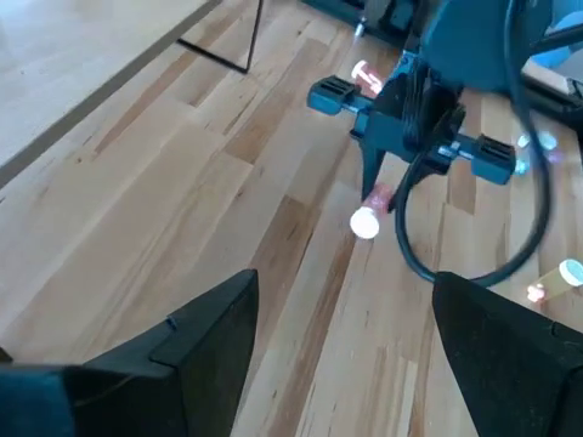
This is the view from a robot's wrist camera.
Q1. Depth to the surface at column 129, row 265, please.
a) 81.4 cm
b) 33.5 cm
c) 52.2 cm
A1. b

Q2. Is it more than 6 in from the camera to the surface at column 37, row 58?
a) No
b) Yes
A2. b

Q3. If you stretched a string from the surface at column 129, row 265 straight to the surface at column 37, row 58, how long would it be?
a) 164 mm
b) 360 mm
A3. a

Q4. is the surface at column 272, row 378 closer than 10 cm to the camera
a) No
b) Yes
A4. a

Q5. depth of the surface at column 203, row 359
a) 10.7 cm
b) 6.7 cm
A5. b

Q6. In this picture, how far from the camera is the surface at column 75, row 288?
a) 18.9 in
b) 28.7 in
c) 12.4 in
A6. c

